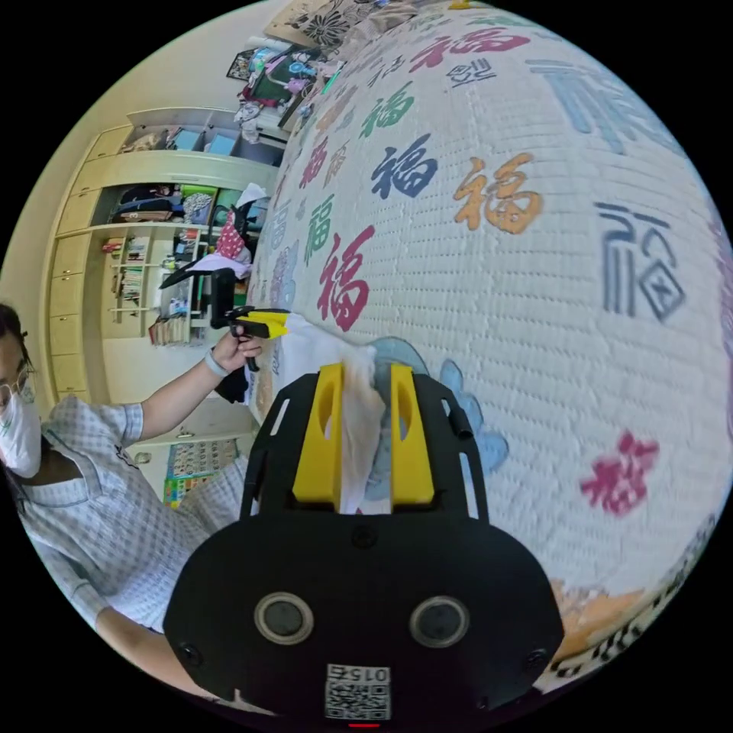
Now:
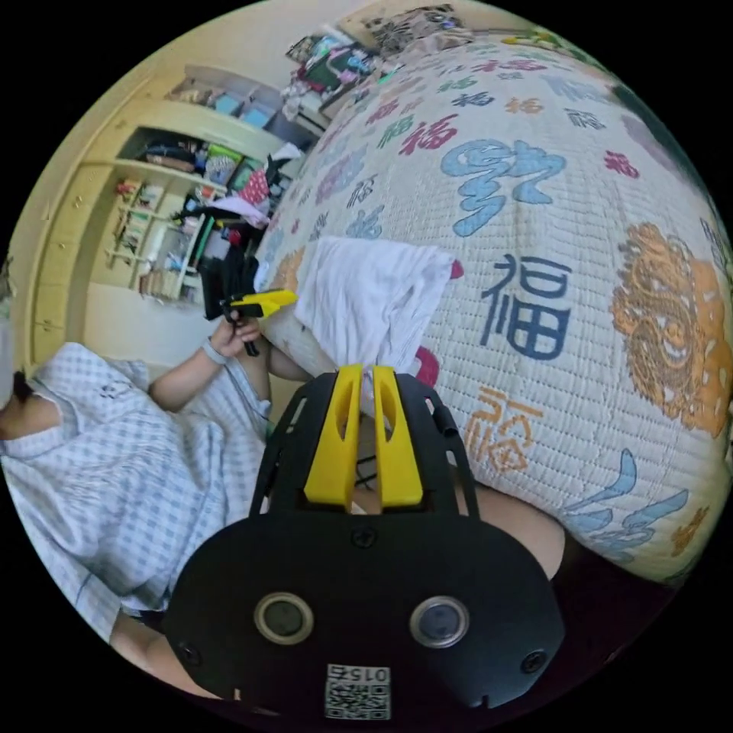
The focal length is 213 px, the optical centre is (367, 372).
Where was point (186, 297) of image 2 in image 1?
[197, 337]
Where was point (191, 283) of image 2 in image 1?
[199, 324]
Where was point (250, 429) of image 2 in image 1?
hidden
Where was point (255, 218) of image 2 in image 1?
[238, 272]
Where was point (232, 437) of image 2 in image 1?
hidden
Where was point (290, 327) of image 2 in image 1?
hidden
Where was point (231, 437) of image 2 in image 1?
hidden
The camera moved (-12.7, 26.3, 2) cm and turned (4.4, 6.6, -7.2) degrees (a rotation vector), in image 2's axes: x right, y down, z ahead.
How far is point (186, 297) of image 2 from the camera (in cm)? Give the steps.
In image 1: (197, 337)
Lens distortion: too large to triangulate
Estimated depth ≈ 155.0 cm
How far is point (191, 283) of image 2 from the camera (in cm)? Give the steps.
In image 1: (199, 324)
Lens distortion: too large to triangulate
Estimated depth ≈ 146.6 cm
